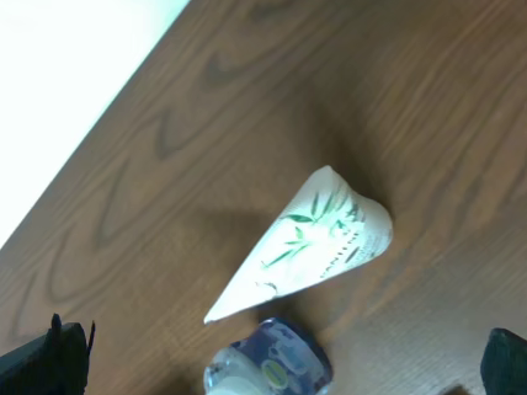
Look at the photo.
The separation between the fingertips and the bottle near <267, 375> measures 20.3 centimeters.
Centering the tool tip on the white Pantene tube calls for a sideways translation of 1.9 centimeters right.
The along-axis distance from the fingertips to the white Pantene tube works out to 8.5 centimeters.
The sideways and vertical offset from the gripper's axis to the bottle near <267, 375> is 1.3 centimeters left and 15.1 centimeters down.
